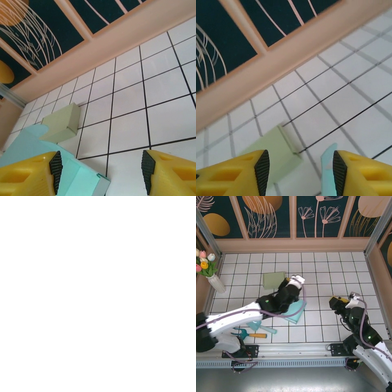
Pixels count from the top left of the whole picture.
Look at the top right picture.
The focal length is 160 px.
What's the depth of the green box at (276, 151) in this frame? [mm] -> 374 millimetres
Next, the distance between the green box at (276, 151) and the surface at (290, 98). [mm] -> 196 millimetres
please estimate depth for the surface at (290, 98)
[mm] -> 523 millimetres
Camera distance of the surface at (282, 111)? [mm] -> 502 millimetres
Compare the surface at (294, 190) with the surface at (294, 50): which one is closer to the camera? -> The surface at (294, 190)
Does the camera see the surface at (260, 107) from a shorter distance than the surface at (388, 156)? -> No
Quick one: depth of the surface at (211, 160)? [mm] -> 501 millimetres
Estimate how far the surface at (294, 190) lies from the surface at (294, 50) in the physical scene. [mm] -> 454 millimetres
